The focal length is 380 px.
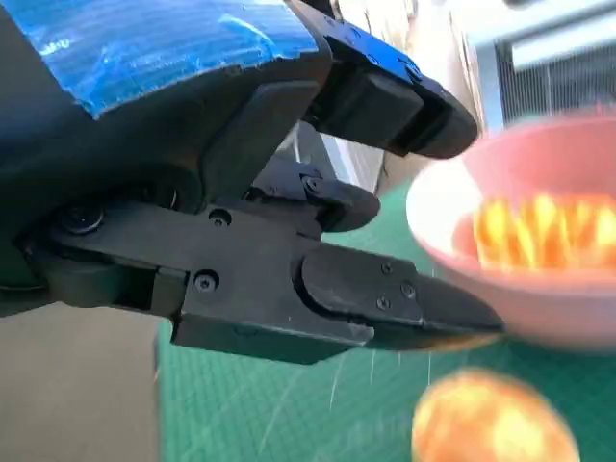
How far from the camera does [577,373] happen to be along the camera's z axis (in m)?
0.229

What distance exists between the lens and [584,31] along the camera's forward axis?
76.8 centimetres

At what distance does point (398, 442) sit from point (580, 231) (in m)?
0.177

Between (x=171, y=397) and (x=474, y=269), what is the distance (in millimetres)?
286

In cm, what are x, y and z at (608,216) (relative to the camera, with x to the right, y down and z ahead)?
(19.1, -1.1, 23.6)

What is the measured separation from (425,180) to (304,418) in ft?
0.657

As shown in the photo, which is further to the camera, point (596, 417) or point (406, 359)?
point (406, 359)

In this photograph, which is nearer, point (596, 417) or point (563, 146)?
point (596, 417)

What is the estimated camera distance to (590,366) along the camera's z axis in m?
0.230

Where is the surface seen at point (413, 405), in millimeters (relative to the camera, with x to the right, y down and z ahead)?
(72, 116, 252)

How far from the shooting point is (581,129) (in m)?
0.290

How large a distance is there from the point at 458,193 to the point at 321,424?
20.7 centimetres

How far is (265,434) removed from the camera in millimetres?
275

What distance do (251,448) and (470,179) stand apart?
272 millimetres

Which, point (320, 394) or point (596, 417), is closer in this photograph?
point (596, 417)

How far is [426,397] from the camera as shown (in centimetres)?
25.3

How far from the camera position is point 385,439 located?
24.0 cm

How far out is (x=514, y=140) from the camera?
0.318m

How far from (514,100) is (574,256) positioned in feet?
2.828

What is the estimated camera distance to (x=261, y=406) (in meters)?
0.296

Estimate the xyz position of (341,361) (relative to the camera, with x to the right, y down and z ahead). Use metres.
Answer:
(0.028, 0.104, 0.305)
